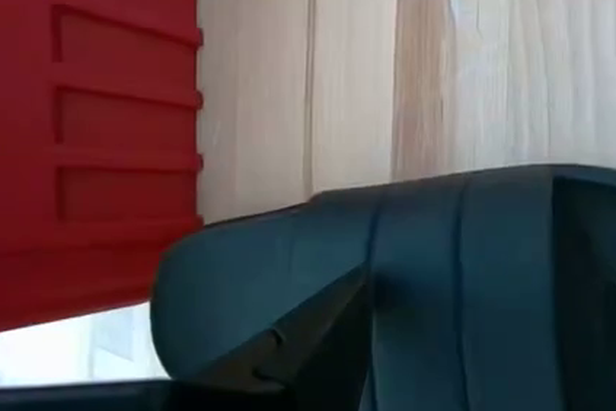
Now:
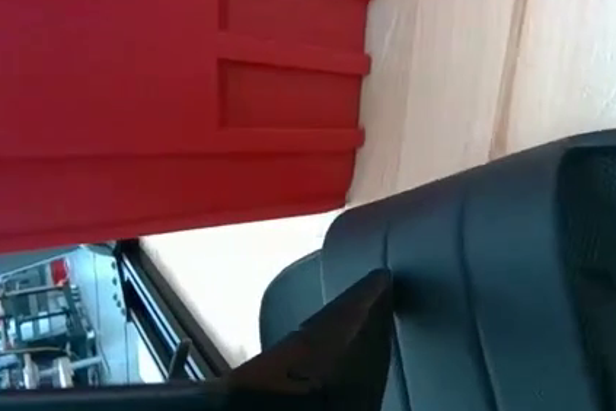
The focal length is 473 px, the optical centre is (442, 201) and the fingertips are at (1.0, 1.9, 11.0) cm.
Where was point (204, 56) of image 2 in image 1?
[42, 167]
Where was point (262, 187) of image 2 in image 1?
[99, 276]
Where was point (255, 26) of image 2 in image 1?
[88, 136]
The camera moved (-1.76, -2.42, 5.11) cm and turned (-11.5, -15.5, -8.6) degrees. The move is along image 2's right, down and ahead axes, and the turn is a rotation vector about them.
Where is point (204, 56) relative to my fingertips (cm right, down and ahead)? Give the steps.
In image 1: (42, 167)
Lens distortion: small, but there's too little parallax to triangulate reliably
Depth by eye ≈ 15.5 cm
Right of the camera = (x − centre x) × depth / focal length = (204 − 442) × 15.5 / 473 = -7.8 cm
Down from the camera = (y − centre y) × depth / focal length = (56 − 201) × 15.5 / 473 = -4.8 cm
Offset = (right, down, depth) − fingertips = (-7.8, -4.8, 15.5) − (1.0, 1.9, 11.0) = (-8.8, -6.7, 4.5) cm
Is that point where the fingertips would close? no
